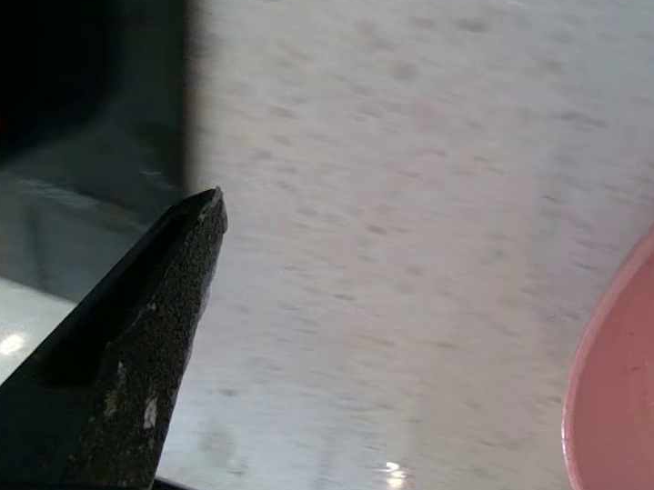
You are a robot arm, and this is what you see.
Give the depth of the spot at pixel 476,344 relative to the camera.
Around 17.7cm.
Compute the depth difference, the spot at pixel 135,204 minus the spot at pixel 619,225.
Around 3.7cm.
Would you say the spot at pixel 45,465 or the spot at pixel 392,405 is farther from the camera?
The spot at pixel 392,405.
